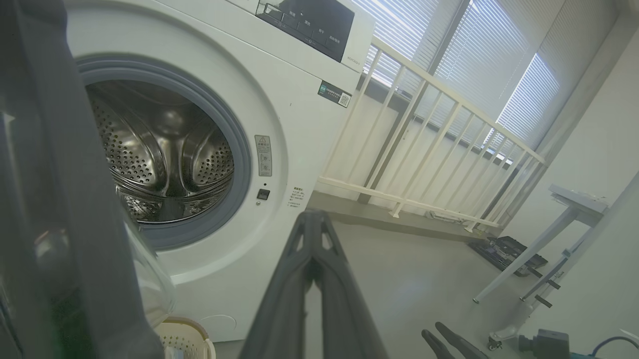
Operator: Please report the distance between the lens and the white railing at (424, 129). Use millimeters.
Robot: Somewhere near 1661 millimeters.
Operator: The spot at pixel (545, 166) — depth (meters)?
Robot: 2.440 meters, roughly.
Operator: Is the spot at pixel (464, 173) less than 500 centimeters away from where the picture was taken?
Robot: yes
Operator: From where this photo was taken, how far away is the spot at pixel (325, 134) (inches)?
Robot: Around 18.0 inches.
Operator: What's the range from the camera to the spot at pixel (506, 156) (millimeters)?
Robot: I'd say 2100 millimeters.
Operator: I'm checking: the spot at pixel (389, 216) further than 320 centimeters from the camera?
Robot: no
